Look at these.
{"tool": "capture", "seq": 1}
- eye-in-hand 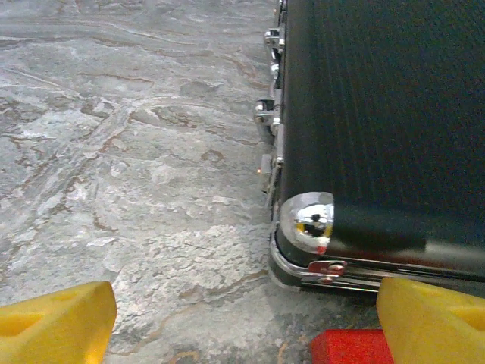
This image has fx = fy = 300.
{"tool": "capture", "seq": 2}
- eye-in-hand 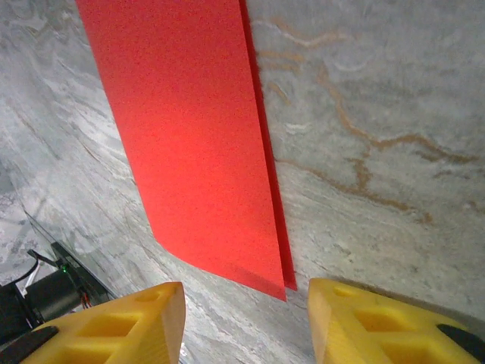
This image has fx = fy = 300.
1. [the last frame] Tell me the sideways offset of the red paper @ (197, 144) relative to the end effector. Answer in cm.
Left 2 cm
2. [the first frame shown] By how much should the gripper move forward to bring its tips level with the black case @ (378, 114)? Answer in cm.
6 cm
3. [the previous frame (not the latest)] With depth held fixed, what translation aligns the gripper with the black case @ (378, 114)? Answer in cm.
Right 6 cm; up 4 cm
